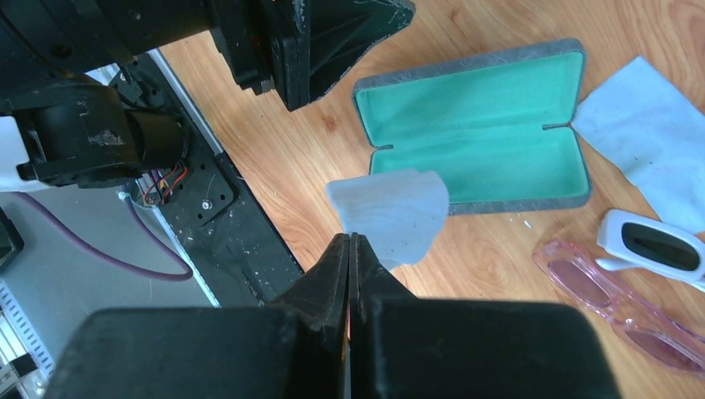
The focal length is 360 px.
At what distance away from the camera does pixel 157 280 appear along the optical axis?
447 millimetres

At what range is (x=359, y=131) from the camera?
336 mm

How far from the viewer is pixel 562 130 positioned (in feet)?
0.889

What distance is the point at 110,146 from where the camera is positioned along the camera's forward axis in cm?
27.9

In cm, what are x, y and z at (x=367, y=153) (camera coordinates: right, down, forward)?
(1.7, -4.2, 33.8)

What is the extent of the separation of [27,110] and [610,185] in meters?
0.438

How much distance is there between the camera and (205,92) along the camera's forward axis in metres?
0.383

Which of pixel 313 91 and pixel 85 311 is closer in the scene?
pixel 313 91

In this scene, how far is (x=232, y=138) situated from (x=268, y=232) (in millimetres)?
108

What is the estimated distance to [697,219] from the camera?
0.859 ft

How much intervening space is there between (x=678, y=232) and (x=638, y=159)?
2.49 inches

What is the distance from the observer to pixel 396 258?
167 mm

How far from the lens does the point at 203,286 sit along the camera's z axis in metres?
0.424

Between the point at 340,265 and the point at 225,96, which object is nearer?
the point at 340,265

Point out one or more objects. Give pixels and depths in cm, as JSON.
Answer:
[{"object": "sunglasses", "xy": [618, 307], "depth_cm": 27.2}, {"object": "open grey case", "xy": [473, 125], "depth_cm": 28.8}, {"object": "small light blue cloth", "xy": [387, 213], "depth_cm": 17.3}]

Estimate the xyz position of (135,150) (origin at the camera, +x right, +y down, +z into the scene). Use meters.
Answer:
(-0.182, -0.040, 0.304)

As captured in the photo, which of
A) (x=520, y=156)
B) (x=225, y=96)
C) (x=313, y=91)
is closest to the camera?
(x=313, y=91)

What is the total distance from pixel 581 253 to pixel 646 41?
16.1 cm
